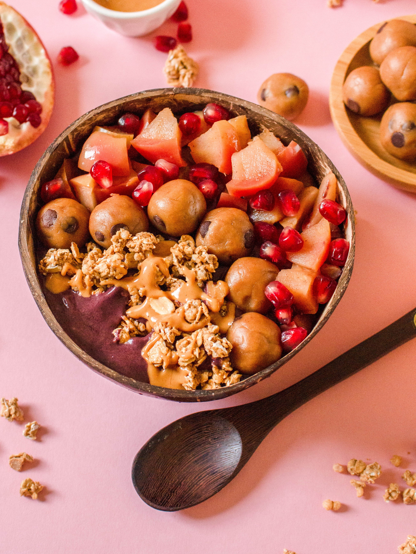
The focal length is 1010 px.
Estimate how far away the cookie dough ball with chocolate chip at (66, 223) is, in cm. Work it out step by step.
Edges: (36, 223), (88, 223)
Real size ≈ 2.4 cm
Apparent size = 88 - 36 = 52 px
Depth = focal length * real size / apparent size = 1010 * 2.4 / 52 = 46.6 cm
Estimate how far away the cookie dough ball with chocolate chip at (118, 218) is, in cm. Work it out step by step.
Edges: (89, 230), (141, 207)
Real size ≈ 2.5 cm
Apparent size = sqrt((141 - 89)^2 + (230 - 207)^2) = 57 px
Depth = focal length * real size / apparent size = 1010 * 2.5 / 57 = 44.3 cm
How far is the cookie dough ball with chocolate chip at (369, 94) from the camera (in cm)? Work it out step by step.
Edges: (366, 66), (366, 116)
Real size ≈ 2.5 cm
Apparent size = 116 - 66 = 50 px
Depth = focal length * real size / apparent size = 1010 * 2.5 / 50 = 50.5 cm
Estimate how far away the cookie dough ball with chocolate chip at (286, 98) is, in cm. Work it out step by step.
Edges: (262, 82), (305, 105)
Real size ≈ 2.4 cm
Apparent size = sqrt((305 - 262)^2 + (105 - 82)^2) = 49 px
Depth = focal length * real size / apparent size = 1010 * 2.4 / 49 = 49.5 cm
